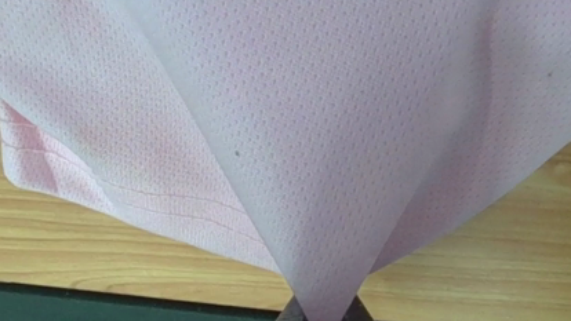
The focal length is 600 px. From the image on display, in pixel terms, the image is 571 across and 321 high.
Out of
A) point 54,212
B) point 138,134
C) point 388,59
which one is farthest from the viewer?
point 54,212

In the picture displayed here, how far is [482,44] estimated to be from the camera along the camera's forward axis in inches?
5.06

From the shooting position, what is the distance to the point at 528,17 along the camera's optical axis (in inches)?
4.86

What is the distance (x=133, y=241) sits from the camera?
7.09 inches

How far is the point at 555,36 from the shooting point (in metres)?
0.12

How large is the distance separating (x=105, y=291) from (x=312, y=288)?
0.09 meters

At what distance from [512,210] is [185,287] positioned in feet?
0.33

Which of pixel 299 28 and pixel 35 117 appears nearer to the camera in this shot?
pixel 299 28

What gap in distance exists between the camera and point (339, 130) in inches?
5.69

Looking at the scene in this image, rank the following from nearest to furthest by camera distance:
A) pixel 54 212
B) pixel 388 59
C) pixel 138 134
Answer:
1. pixel 388 59
2. pixel 138 134
3. pixel 54 212

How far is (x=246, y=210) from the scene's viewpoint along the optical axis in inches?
6.33

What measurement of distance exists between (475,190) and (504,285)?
1.36 inches

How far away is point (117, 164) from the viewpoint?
16.5cm

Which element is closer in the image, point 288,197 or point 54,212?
point 288,197

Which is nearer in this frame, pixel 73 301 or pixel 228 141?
pixel 228 141

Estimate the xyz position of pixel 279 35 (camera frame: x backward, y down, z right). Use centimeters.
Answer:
(-13.7, -2.8, -0.1)

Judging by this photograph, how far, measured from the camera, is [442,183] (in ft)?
0.48

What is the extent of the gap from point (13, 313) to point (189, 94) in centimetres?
11.3

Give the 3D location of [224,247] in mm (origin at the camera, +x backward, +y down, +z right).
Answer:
(-172, 25, -17)

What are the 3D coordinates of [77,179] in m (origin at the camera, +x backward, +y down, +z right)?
(-0.171, 0.006, -0.058)

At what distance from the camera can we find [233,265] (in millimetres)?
177

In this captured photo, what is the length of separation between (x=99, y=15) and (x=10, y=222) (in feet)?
0.26

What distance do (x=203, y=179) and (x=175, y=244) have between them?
0.03 m
